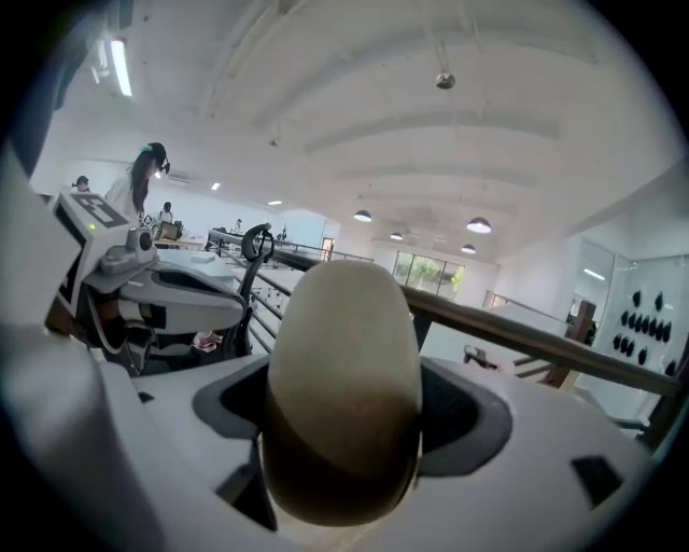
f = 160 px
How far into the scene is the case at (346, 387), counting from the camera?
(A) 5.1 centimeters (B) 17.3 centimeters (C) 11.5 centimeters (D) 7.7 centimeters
D
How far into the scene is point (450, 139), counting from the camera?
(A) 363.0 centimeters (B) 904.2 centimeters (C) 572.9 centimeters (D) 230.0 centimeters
D
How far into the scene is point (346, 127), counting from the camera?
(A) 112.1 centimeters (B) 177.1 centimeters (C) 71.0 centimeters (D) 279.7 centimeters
D
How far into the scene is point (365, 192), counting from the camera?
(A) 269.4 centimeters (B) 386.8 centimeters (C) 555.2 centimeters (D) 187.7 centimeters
C
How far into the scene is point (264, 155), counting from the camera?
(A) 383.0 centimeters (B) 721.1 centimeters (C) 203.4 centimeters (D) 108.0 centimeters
A
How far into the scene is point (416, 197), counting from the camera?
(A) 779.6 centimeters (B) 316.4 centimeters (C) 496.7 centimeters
C
